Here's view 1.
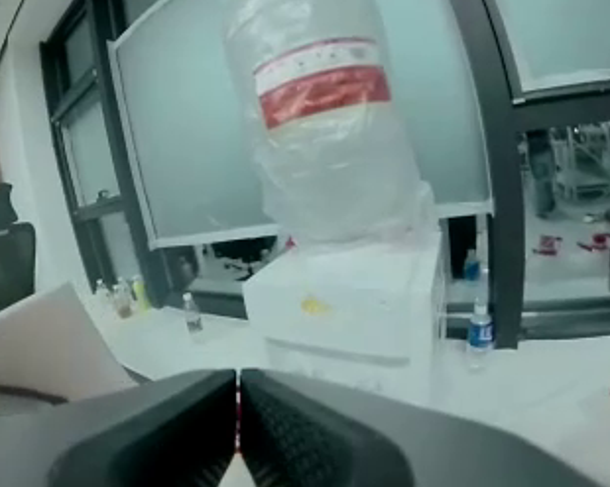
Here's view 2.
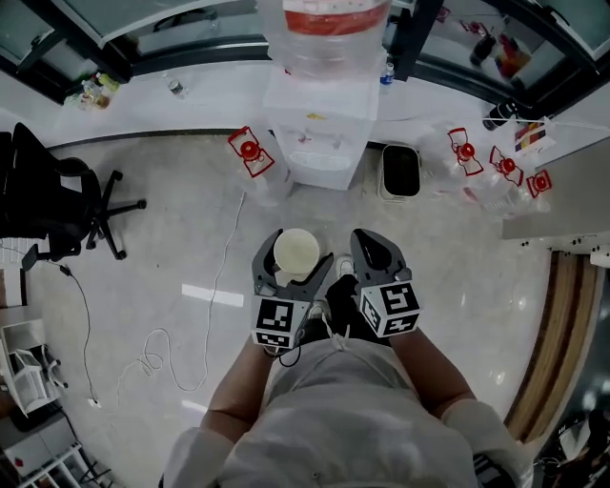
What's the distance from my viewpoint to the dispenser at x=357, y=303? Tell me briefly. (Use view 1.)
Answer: I'd estimate 15.5in.
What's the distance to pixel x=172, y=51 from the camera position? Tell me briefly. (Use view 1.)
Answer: Estimated at 43.7in.
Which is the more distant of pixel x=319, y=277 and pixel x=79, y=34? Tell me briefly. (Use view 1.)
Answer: Farther: pixel x=79, y=34
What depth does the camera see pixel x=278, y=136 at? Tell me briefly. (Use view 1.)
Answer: 16.2in from the camera.
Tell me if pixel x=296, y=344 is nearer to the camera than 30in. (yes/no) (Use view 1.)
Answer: yes
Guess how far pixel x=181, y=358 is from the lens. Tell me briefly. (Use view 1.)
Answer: It's 42.9in away.
